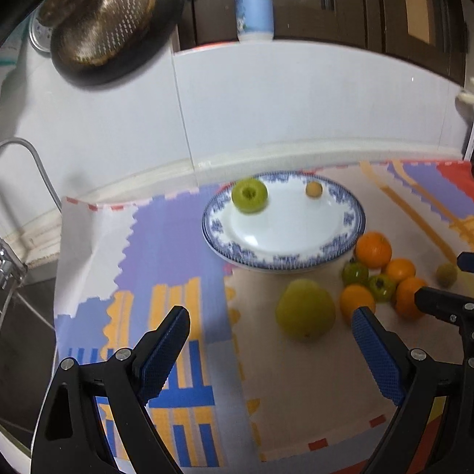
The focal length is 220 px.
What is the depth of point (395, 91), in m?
0.313
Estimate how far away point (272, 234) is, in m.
0.279
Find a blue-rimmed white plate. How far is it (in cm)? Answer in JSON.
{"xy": [237, 252], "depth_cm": 24.9}
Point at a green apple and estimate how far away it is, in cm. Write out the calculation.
Pixel: (249, 195)
Opposite edges: (249, 177), (249, 214)
Apparent size = 214 - 177 = 37 px
True size ~ 5.0 cm
Distance = focal length * true size / apparent size = 220 * 5.0 / 37 = 29.7 cm
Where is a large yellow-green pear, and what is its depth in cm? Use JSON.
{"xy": [305, 309], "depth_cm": 16.1}
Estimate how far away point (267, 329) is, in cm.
19.3
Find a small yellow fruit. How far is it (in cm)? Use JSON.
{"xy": [314, 190], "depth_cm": 32.4}
